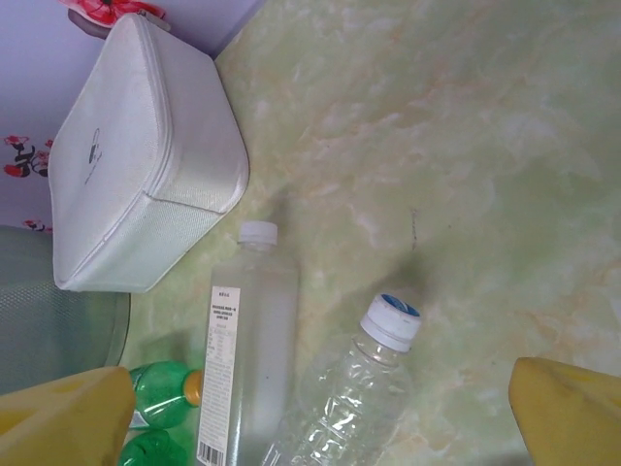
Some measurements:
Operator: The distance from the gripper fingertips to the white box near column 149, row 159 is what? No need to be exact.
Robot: 0.28 m.
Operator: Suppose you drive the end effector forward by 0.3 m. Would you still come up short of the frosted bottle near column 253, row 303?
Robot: Nope.
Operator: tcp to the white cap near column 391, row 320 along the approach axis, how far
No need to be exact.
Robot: 0.10 m.
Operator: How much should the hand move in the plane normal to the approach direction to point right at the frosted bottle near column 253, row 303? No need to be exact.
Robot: Left 0.04 m; down 0.09 m.
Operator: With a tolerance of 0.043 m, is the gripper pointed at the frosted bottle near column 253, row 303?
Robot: Nope.
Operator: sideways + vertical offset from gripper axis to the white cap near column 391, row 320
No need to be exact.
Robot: Right 0.04 m; down 0.06 m.
